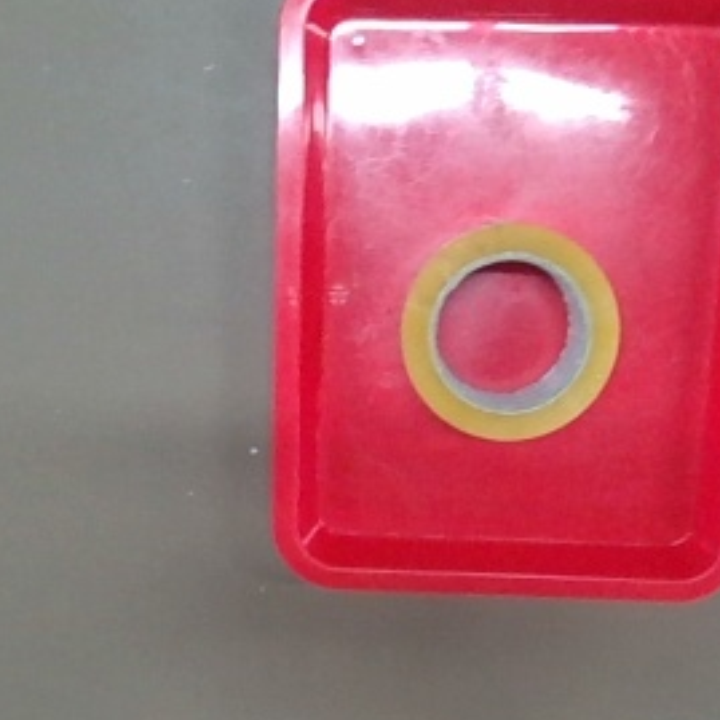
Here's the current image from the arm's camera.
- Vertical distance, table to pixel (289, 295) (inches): 1.1
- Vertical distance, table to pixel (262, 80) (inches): 0.0
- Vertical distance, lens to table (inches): 23.0
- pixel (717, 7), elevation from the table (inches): 0.9
